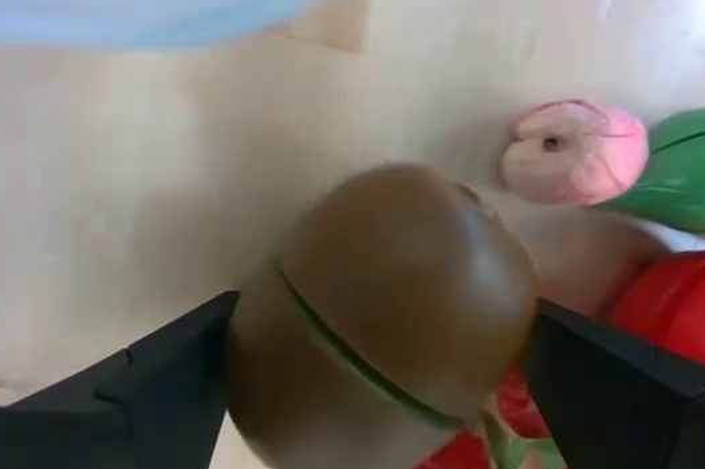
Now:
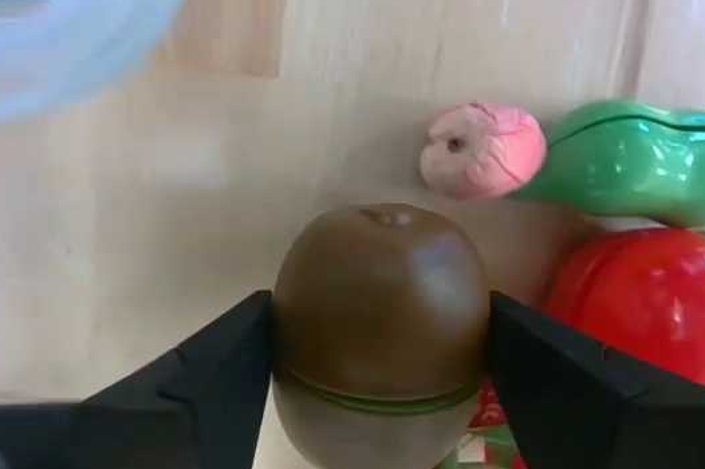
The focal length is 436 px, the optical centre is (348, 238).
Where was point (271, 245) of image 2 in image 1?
hidden
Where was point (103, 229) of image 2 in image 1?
[153, 206]
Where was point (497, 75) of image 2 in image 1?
[589, 74]
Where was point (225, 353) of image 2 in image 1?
on the gripper
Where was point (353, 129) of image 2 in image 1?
[434, 118]
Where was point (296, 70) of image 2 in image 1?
[382, 48]
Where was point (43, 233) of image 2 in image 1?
[85, 205]
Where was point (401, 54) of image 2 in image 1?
[494, 41]
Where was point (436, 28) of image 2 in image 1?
[533, 17]
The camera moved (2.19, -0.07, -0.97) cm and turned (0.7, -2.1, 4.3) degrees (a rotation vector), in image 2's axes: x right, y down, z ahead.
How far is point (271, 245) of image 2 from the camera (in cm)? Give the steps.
In image 1: hidden, so can't triangulate
Estimated depth ~ 12.0 cm
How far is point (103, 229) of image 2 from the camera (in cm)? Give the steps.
In image 1: (153, 206)
Lens distortion: small
Corrected for the turn = (153, 206) rotated by (-0.7, 2.1, -4.3) degrees = (170, 226)
Disparity in x = 170 - 103 = 67 px
Pixels from centre = 170 - 348 = -178 px
Depth = (focal length * move right - pixels from centre * move ahead) / disparity = (436 * 2.19 - (-178) * (-0.97)) / 67 = (954.84 - 172.66) / 67 = 782.18 / 67 = 11.7 cm
